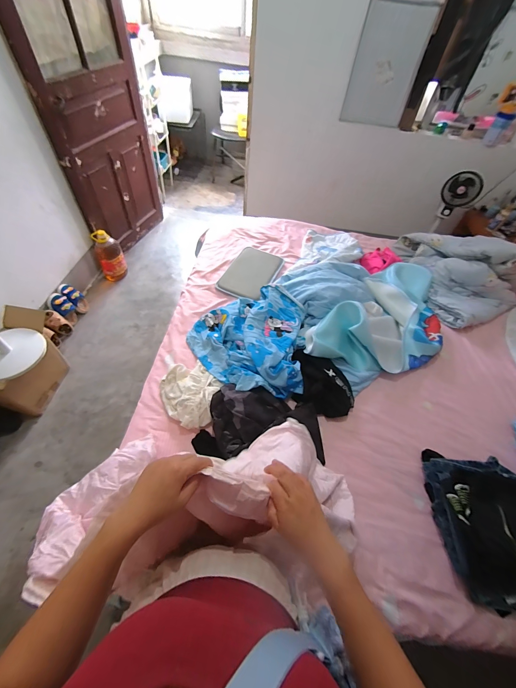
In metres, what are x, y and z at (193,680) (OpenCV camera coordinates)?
(-0.047, 0.249, 0.204)

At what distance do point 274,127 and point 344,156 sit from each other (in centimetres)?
57.8

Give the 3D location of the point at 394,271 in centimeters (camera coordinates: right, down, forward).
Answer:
(72.6, -38.5, 147.0)

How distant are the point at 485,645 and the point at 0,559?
67.03 inches

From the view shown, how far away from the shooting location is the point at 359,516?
800mm

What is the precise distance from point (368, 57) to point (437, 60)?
0.413 meters

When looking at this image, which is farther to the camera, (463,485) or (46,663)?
(463,485)

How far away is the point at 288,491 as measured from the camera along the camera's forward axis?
421 millimetres

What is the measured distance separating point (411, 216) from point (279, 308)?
1.831m

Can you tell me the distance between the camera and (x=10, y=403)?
1.263 metres

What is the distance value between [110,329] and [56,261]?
50.0 centimetres

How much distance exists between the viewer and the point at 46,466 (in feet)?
4.332

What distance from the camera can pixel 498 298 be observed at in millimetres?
1420

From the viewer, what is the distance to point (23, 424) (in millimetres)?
1416

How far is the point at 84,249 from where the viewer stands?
1939mm

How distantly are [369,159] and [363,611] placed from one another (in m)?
2.569

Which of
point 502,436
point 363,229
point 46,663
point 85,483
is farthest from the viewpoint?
point 363,229

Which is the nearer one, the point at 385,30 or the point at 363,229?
the point at 385,30

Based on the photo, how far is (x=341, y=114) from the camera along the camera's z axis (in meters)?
1.910

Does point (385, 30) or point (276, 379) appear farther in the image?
point (385, 30)

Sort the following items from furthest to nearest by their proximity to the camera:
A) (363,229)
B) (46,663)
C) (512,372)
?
(363,229)
(512,372)
(46,663)

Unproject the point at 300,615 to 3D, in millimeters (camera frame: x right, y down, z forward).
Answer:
(59, 377, 383)

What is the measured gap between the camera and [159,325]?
1882 millimetres
